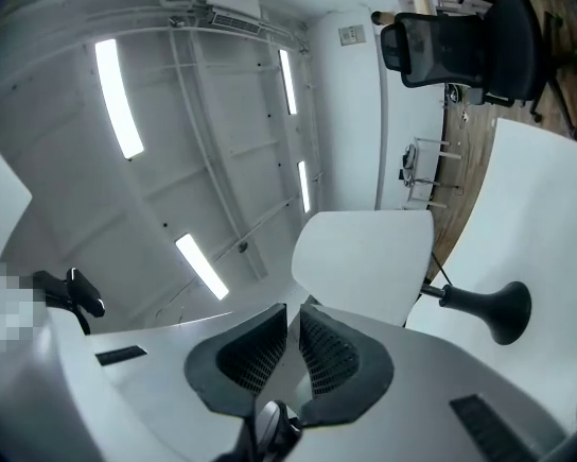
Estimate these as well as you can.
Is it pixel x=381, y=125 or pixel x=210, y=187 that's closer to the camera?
pixel x=210, y=187
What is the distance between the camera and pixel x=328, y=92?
2.89 metres
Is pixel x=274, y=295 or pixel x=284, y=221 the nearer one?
pixel x=274, y=295
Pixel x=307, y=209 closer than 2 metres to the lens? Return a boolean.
false
